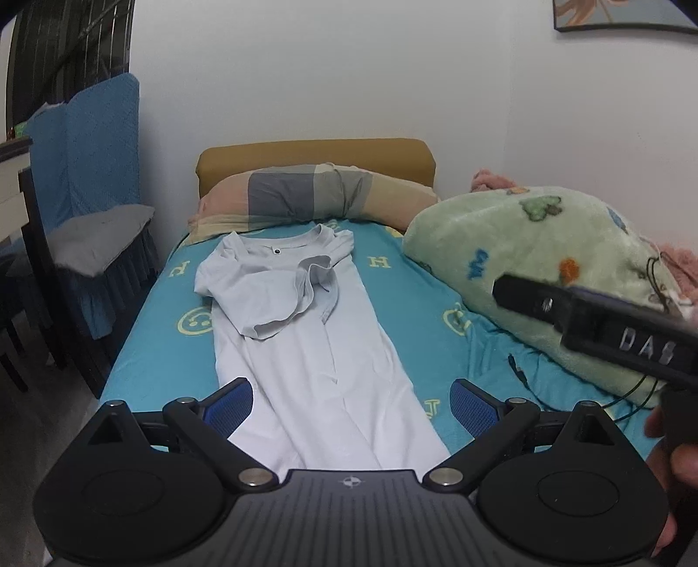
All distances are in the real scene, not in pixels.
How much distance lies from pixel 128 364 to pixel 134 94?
92.1 cm

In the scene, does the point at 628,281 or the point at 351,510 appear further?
the point at 628,281

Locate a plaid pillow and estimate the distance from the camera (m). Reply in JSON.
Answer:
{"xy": [314, 201], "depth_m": 0.769}

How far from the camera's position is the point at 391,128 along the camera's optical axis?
1.10m

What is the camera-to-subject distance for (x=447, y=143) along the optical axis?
115.8 cm

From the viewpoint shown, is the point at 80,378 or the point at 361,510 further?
the point at 80,378

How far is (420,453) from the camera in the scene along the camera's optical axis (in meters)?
0.26

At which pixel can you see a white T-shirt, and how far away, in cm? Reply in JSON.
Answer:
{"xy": [314, 349], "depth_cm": 39.0}

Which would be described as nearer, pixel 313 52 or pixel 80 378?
pixel 80 378

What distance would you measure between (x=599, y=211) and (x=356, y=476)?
581mm

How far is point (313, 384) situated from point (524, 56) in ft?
4.68

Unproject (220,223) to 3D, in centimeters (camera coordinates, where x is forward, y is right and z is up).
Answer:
(70.1, -30.9, 19.0)

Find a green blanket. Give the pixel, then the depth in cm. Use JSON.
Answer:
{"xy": [549, 271], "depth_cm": 41.0}

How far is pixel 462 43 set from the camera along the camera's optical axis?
3.043 ft

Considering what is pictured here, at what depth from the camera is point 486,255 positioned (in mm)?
487

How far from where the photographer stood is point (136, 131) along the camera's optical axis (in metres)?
0.77

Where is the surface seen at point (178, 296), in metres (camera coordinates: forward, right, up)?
(0.504, -0.299, 0.014)

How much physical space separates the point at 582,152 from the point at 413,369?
3.162ft

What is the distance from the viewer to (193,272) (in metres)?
0.57

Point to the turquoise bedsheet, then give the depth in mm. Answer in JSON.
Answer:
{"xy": [165, 340], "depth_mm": 408}

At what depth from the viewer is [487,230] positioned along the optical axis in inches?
19.38
